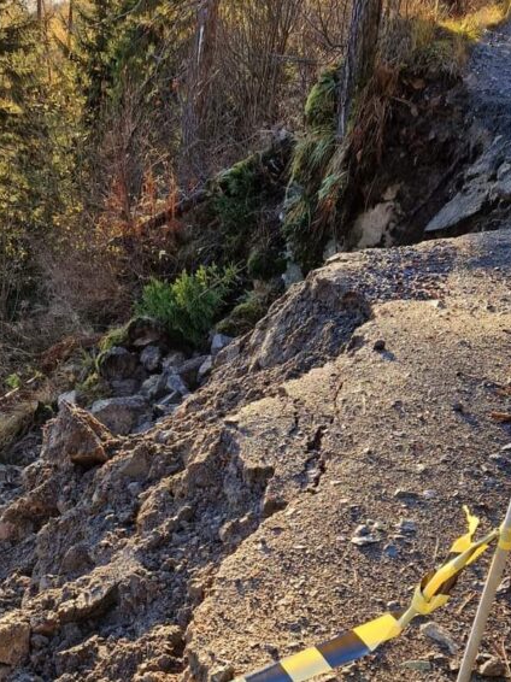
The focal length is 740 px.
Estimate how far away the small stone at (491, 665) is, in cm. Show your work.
Opposite edges: (476, 669), (507, 669)
Physical size ≈ 7.9 cm
Size in the image = 507 − 476 = 31 px
Depth = focal length × physical size ÷ size in the image = 740 × 7.9 ÷ 31 = 188.6 cm
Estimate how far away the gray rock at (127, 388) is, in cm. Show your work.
Opposite edges: (110, 390), (140, 384)
Physical size ≈ 27.0 cm
Size in the image = √((140 − 110)² + (390 − 384)²) = 31 px
Depth = focal length × physical size ÷ size in the image = 740 × 27.0 ÷ 31 = 644.5 cm
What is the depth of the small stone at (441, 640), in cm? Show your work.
Opposite edges: (421, 624), (457, 650)
Physical size ≈ 12.4 cm
Size in the image = √((457 − 421)² + (650 − 624)²) = 44 px
Depth = focal length × physical size ÷ size in the image = 740 × 12.4 ÷ 44 = 208.5 cm
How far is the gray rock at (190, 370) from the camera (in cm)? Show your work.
Opposite edges: (202, 355), (190, 390)
Physical size ≈ 30.4 cm
Size in the image = √((202 − 190)² + (390 − 355)²) = 37 px
Depth = focal length × physical size ÷ size in the image = 740 × 30.4 ÷ 37 = 608.0 cm
